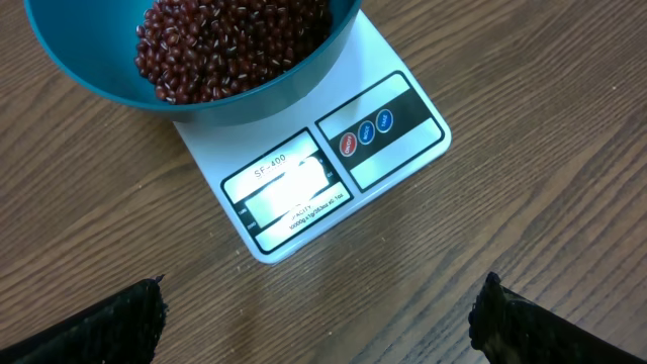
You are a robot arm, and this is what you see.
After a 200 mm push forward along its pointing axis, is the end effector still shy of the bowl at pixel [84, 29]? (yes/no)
no
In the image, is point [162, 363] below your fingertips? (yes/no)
yes
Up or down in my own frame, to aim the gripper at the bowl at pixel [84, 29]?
up
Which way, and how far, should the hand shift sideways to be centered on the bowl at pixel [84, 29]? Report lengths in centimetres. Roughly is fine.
13 cm to the left
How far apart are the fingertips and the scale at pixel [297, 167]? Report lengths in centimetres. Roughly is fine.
13 cm
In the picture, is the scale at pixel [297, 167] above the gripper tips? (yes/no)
yes
